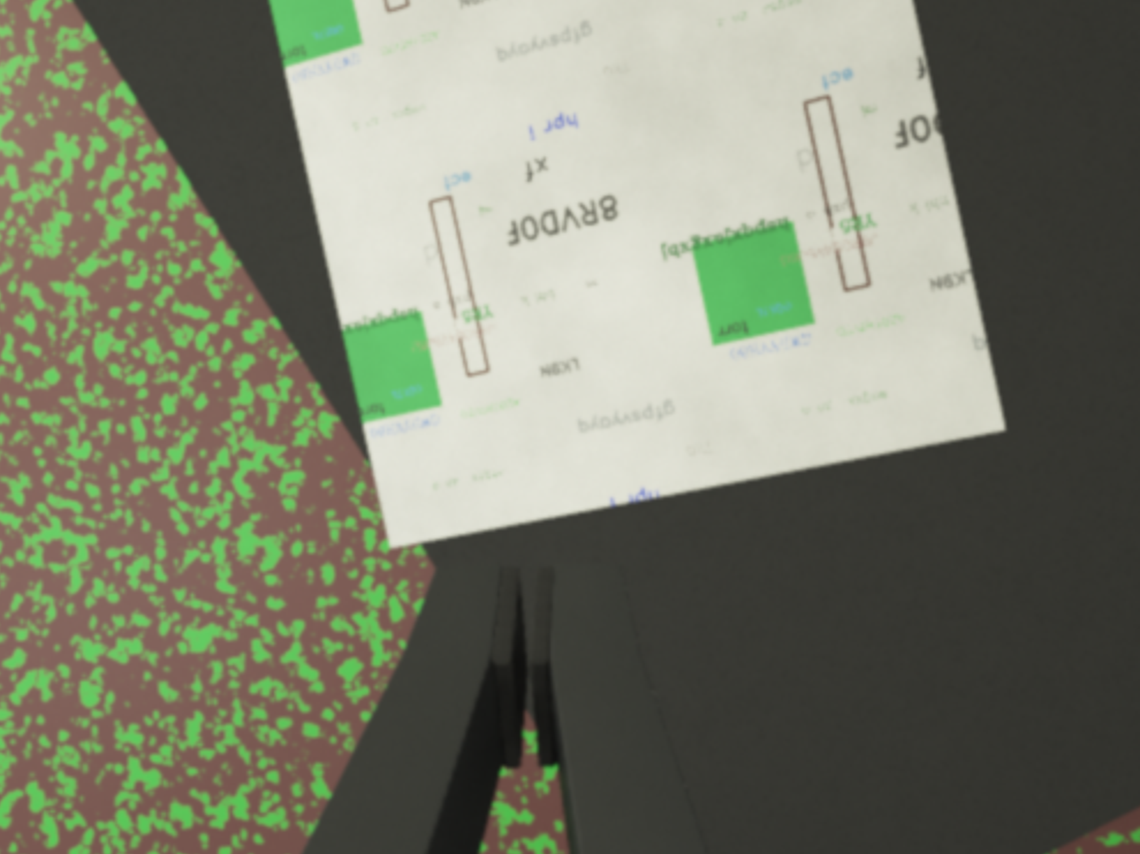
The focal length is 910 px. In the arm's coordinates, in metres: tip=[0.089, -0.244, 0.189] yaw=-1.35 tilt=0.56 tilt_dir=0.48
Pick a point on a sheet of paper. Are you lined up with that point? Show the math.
Sheet of paper: pixel (616, 162)
Going straight down, the gripper lands at: (655, 463)
Gap right in the image ~ -0.012 m
Gap up in the image ~ 0.102 m
Image right, in the arm's axes = (cos(yaw), sin(yaw)) = (cos(-1.35), sin(-1.35)) = (0.219, -0.976)
Image up, in the arm's axes = (-sin(yaw), cos(yaw)) = (0.976, 0.219)
Move = gap right * image right + gap up * image up = -0.012 * (0.219, -0.976) + 0.102 * (0.976, 0.219) = (0.097, 0.034) m
Goal = tip + move = (0.089, -0.244) + (0.097, 0.034) = (0.186, -0.210) m
Distance to move = sqrt(0.097**2 + 0.034**2) = 0.103 m
Lined up (within 0.02 m)? 0.103 >= 0.02, so no
